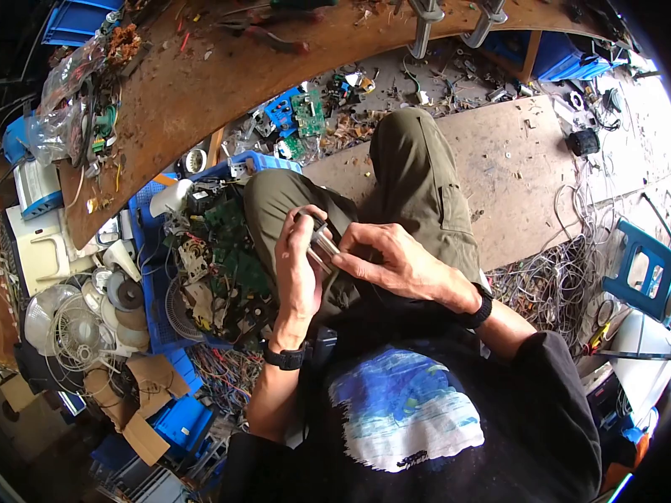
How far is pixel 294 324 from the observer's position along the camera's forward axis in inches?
12.00

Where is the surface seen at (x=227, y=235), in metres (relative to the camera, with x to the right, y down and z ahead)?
(-0.283, -0.043, 0.634)

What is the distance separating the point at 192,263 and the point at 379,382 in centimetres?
56.2

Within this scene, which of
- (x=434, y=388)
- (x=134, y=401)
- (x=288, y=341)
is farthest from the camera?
(x=134, y=401)

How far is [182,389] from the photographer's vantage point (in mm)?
1142

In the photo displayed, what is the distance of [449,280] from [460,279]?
2.3cm

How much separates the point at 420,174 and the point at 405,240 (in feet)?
0.597

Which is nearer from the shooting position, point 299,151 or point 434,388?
point 434,388

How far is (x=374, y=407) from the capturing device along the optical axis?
24.6 centimetres

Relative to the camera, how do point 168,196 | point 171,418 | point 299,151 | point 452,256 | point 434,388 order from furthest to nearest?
point 171,418 > point 299,151 > point 168,196 > point 452,256 > point 434,388

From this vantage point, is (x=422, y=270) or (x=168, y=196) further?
(x=168, y=196)

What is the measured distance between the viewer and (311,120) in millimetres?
911

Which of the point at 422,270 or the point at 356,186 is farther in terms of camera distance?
the point at 356,186

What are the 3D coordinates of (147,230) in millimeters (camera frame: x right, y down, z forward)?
(-848, -98, 940)

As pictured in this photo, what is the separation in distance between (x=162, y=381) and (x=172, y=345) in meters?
0.299

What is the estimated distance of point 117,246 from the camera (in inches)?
31.49

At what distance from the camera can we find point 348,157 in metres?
0.925

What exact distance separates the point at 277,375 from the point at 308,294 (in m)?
0.136

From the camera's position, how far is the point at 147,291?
91.0 centimetres

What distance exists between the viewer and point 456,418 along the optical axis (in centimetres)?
20.3

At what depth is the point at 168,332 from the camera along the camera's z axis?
3.326 feet

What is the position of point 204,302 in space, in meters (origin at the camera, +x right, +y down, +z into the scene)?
(-0.343, 0.135, 0.606)

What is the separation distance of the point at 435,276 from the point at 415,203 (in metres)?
0.163
